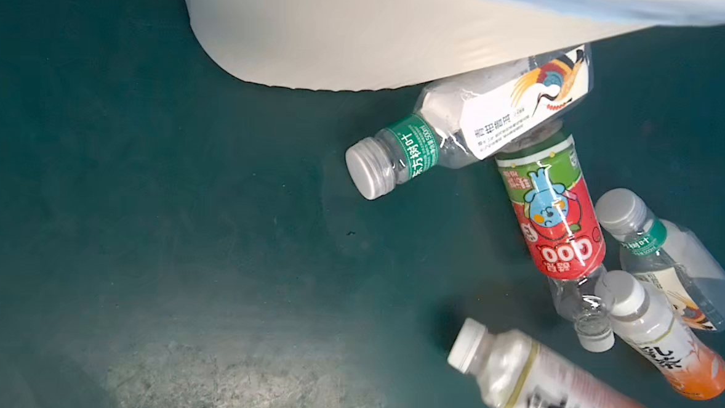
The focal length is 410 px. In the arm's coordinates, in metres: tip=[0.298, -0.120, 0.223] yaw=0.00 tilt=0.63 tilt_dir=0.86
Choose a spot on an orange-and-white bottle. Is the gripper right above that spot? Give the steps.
Orange-and-white bottle: at (644, 319)
Where the gripper would land: (218, 246)
Gap right in the picture ≈ 0.387 m
Gap up in the picture ≈ -0.088 m
Picture right, in the arm's axes = (cos(yaw), sin(yaw)) = (cos(0.00), sin(0.00)) = (1.000, 0.000)
Picture up, in the arm's axes = (-sin(yaw), cos(yaw)) = (0.000, 1.000)
Move = gap right × picture right + gap up × picture up = 0.387 × (1.000, 0.000) + (-0.088) × (0.000, 1.000) = (0.387, -0.088) m
Target = tip + move = (0.298, -0.120) + (0.387, -0.088) = (0.685, -0.208) m
Distance to move = √(0.387² + (-0.088)²) = 0.397 m
Lined up (within 0.02 m)? 0.397 ≥ 0.02, so no
